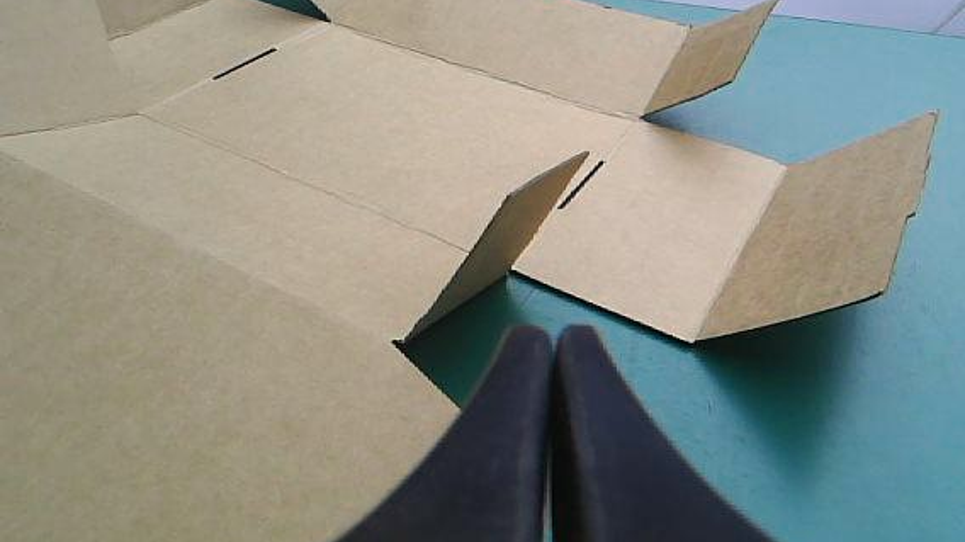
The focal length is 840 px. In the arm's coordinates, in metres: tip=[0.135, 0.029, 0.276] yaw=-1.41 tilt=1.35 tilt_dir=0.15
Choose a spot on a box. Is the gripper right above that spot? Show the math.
Box: at (393, 136)
Where the gripper would land: below the image
Offset right in the image ≈ -0.088 m
Offset up in the image ≈ 0.373 m
Image right, in the arm's axes = (cos(yaw), sin(yaw)) = (cos(-1.41), sin(-1.41)) = (0.160, -0.987)
Image up, in the arm's axes = (-sin(yaw), cos(yaw)) = (0.987, 0.160)
Move = offset right × image right + offset up × image up = -0.088 × (0.160, -0.987) + 0.373 × (0.987, 0.160) = (0.354, 0.147) m
Goal = tip + move = (0.135, 0.029) + (0.354, 0.147) = (0.489, 0.176) m
Distance to move = √(0.354² + 0.147²) = 0.383 m
Lined up (within 0.02 m)? 0.383 ≥ 0.02, so no
